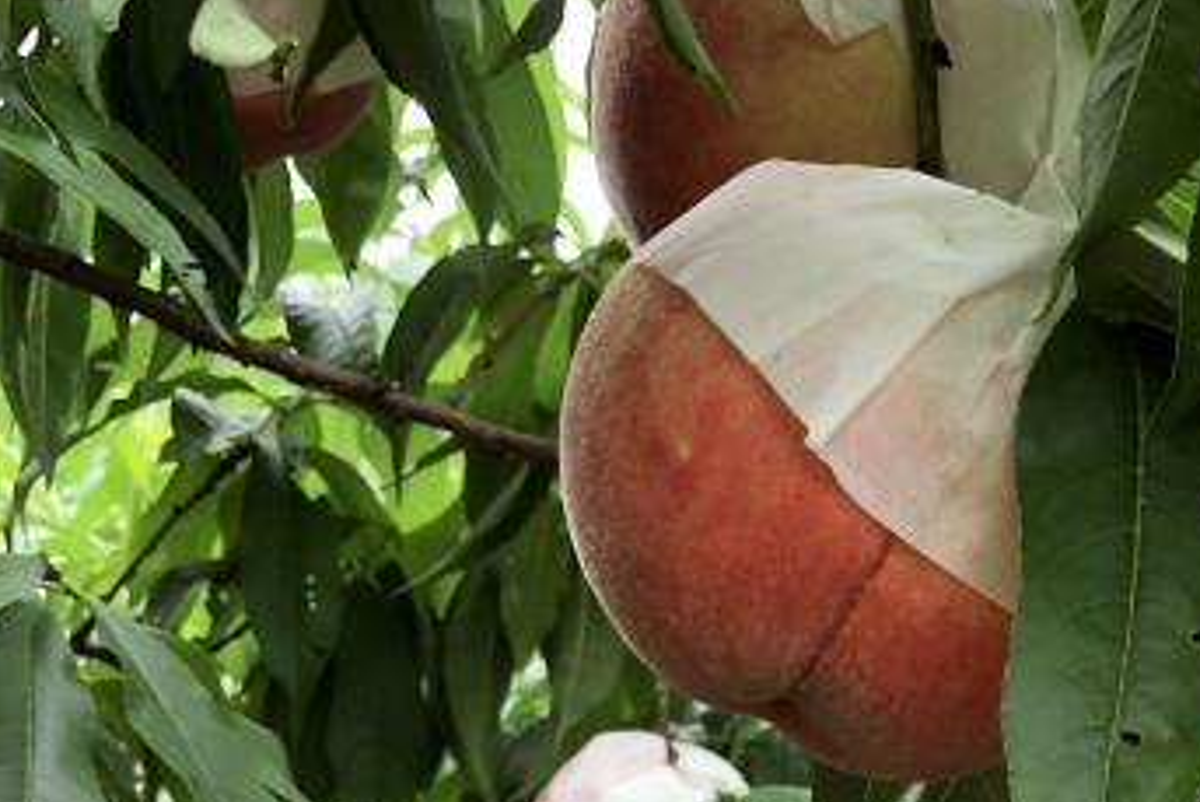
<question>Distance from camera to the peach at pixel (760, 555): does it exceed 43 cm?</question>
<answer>Yes</answer>
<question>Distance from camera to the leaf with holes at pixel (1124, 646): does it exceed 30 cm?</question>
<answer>Yes</answer>
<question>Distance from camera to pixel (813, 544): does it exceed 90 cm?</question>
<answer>No</answer>
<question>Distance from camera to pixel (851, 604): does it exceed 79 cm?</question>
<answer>No</answer>
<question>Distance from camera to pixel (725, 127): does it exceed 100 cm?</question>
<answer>No</answer>
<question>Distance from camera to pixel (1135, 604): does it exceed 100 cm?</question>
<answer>No</answer>
